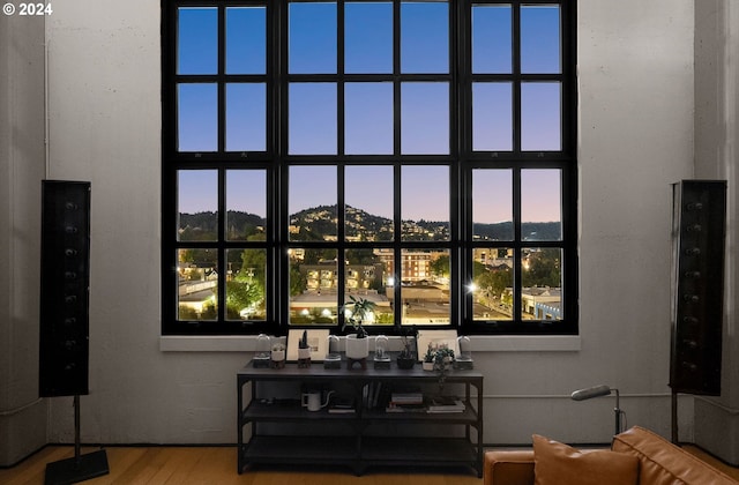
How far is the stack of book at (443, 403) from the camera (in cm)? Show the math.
Edge pixels: (427, 406), (465, 406)
Real span ≈ 30.0 cm
Span in the image = 465 - 427 = 38 px
Focal length ≈ 490 px
Distance = focal length * real span / span in the image = 490 * 30.0 / 38 = 386.8 cm
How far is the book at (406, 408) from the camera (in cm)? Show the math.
Edge pixels: (386, 408), (426, 409)
Real span ≈ 31.2 cm
Span in the image = sqrt((426 - 386)^2 + (409 - 408)^2) = 40 px
Distance = focal length * real span / span in the image = 490 * 31.2 / 40 = 382.2 cm
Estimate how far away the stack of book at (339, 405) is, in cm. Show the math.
Edge pixels: (327, 407), (355, 407)
Real span ≈ 22.1 cm
Span in the image = 355 - 327 = 28 px
Distance = focal length * real span / span in the image = 490 * 22.1 / 28 = 386.8 cm
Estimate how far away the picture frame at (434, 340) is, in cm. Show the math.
Edge pixels: (416, 345), (459, 345)
Real span ≈ 35.2 cm
Span in the image = 459 - 416 = 43 px
Distance = focal length * real span / span in the image = 490 * 35.2 / 43 = 401.1 cm
